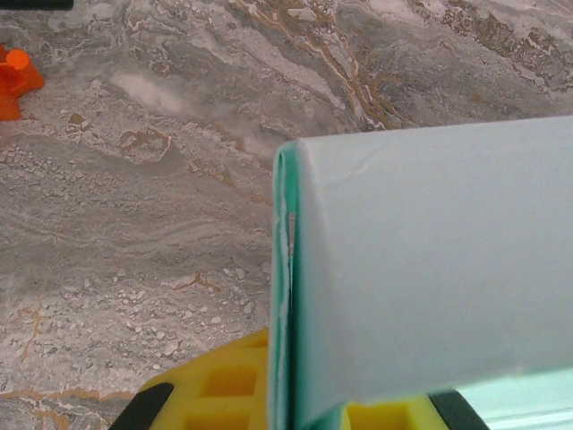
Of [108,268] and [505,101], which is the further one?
[505,101]

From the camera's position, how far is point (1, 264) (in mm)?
141

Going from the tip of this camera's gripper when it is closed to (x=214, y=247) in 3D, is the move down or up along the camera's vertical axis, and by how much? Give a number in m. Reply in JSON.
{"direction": "up", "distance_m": 0.020}

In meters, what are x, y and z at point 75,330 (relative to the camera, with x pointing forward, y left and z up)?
(0.145, 0.090, -0.048)

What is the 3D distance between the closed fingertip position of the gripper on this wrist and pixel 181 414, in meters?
0.043

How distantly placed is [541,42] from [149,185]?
0.933 feet

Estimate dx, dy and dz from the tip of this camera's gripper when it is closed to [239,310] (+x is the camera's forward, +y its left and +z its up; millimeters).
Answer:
(73, 26, -10)

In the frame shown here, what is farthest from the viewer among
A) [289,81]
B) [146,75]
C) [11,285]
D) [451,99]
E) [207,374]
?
[451,99]

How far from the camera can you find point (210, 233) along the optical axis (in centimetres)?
16.7

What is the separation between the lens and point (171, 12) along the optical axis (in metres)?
0.175

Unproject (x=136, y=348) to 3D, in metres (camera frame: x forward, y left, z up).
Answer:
(0.151, 0.067, -0.058)

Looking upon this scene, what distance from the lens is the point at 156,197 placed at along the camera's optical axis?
0.162 m

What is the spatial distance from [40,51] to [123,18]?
0.130 ft

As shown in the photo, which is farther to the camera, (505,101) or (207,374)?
(505,101)

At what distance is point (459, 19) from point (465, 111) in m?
0.065

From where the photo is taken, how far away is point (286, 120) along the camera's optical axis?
18.5 centimetres

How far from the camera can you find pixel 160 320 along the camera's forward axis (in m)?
0.155

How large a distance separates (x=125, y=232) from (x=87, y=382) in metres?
0.064

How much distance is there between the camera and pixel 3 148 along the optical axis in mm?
146

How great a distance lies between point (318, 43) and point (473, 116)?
0.110m

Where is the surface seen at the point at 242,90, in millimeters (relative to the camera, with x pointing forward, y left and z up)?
(180, 25, 64)

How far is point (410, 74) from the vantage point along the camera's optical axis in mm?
213

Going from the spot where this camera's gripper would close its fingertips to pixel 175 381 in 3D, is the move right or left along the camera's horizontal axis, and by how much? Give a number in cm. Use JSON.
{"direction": "left", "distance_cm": 2.2}

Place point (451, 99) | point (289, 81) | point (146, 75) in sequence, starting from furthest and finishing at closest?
1. point (451, 99)
2. point (289, 81)
3. point (146, 75)

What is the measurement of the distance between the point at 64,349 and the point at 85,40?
0.138 m

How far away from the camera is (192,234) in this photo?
0.164 metres

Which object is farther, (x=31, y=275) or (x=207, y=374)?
(x=31, y=275)
